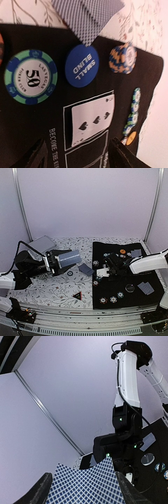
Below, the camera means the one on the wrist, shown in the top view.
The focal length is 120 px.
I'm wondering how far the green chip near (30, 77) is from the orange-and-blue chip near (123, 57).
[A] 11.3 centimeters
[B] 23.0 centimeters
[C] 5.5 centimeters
[A] 11.3 centimeters
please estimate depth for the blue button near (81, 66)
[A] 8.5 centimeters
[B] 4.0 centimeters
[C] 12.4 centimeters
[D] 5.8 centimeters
[C] 12.4 centimeters
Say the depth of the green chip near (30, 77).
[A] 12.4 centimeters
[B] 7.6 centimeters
[B] 7.6 centimeters
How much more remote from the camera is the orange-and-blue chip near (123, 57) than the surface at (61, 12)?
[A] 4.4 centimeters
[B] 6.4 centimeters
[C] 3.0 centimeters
[A] 4.4 centimeters
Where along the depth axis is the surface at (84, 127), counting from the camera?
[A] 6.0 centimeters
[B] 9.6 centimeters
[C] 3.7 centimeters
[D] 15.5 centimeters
[D] 15.5 centimeters
